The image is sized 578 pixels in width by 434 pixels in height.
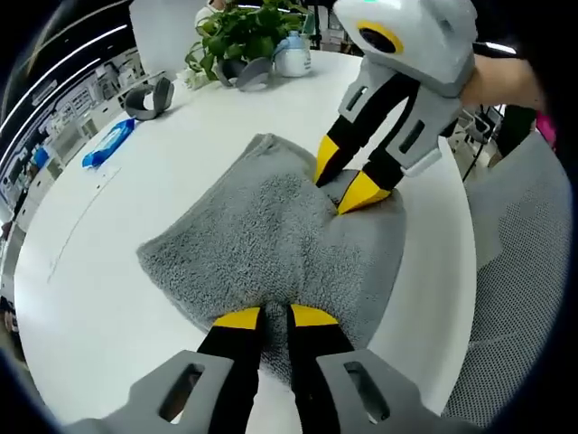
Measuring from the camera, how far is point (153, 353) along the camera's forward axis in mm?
107

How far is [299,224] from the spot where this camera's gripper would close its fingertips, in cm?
5.0

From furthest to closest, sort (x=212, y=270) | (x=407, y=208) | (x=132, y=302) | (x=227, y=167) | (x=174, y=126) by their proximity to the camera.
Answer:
(x=174, y=126) → (x=227, y=167) → (x=407, y=208) → (x=132, y=302) → (x=212, y=270)

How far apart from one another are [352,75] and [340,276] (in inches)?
28.07

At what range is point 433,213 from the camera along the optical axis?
0.17 meters

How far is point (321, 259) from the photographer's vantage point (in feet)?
0.39

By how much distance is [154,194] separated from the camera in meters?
0.21

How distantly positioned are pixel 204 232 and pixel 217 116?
0.974 feet

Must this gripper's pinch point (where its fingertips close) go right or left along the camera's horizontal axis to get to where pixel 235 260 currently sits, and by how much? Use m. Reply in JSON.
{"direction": "left", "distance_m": 0.026}

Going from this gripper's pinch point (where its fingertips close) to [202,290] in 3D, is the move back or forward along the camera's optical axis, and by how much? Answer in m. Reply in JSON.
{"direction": "back", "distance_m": 0.020}

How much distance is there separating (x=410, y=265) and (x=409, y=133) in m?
0.11

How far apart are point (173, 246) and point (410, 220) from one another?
214 millimetres

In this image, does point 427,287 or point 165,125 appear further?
point 165,125

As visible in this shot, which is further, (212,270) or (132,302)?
(132,302)

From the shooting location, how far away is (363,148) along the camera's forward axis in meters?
0.23

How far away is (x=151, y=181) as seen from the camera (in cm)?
22.3

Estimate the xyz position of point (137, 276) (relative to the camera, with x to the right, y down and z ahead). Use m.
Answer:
(-0.145, 0.056, 0.147)

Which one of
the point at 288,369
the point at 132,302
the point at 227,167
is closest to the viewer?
the point at 288,369

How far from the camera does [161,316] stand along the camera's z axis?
0.13 meters

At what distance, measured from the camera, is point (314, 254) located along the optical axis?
12.0 cm

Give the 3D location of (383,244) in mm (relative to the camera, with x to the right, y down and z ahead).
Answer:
(72, 17, 120)

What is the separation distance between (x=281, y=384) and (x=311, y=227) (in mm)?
117

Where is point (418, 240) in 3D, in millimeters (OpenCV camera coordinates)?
(137, 20, 154)

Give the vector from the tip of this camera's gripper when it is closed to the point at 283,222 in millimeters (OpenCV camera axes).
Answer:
(4, -49, 6)

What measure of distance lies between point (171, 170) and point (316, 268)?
234 mm

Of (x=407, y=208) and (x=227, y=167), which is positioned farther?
(x=227, y=167)

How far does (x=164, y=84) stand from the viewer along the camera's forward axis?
31.5 cm
